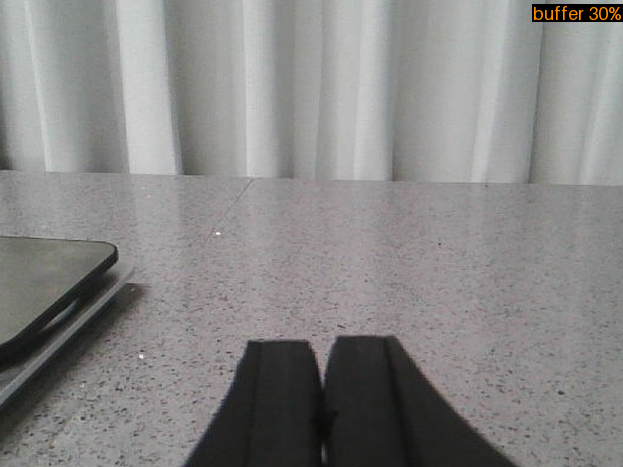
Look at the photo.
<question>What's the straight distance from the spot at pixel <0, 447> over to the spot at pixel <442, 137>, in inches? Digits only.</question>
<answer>22.6</answer>
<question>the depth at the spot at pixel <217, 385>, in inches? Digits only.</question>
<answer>12.2</answer>
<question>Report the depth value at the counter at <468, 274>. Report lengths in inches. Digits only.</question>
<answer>17.5</answer>
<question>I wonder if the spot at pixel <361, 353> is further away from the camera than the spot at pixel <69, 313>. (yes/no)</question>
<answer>No</answer>
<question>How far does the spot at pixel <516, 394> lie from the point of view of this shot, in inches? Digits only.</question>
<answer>11.9</answer>
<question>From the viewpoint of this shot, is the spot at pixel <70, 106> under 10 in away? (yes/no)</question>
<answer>No</answer>
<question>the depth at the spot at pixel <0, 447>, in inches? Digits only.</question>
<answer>10.4</answer>
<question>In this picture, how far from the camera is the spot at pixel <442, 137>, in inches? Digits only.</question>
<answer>28.0</answer>
